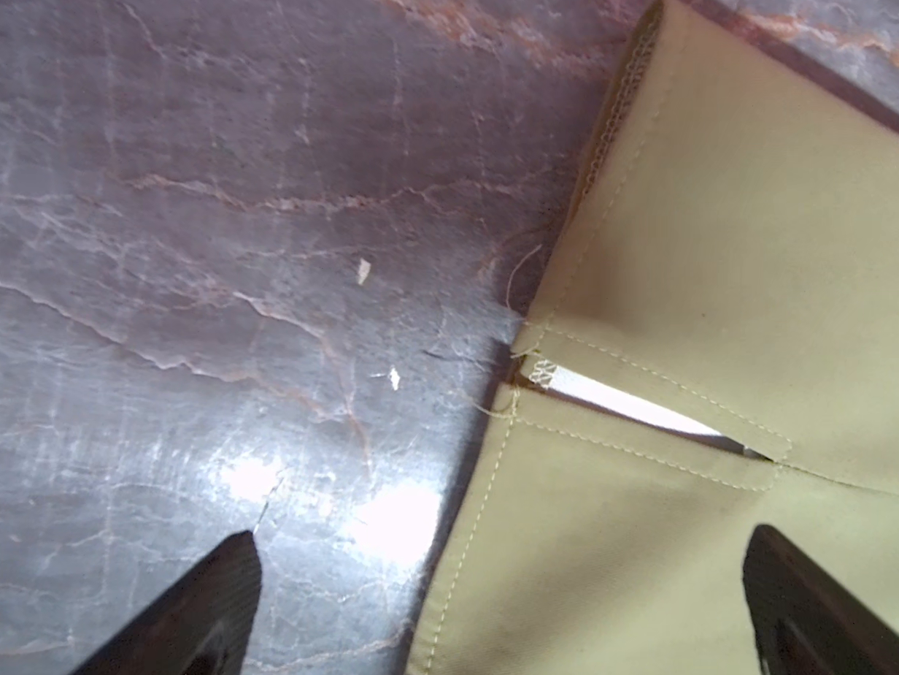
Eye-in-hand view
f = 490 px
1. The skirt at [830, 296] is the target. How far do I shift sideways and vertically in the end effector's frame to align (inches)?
The alignment correction needed for the skirt at [830, 296] in gripper coordinates is 3.5 in to the right and 0.9 in up.
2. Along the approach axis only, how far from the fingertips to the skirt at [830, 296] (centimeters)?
Something like 5.3 cm.
